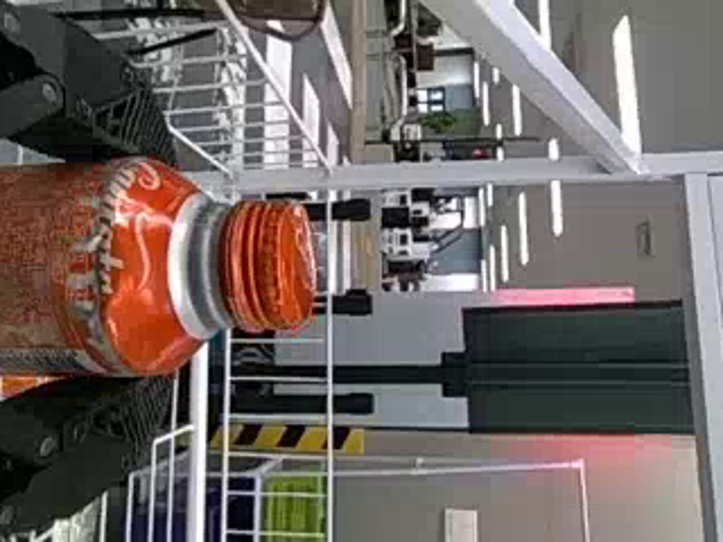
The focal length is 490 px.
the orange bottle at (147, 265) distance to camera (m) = 0.12
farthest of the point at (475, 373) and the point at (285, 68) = point at (285, 68)
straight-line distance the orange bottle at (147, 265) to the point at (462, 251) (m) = 8.78
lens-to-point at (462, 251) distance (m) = 8.71
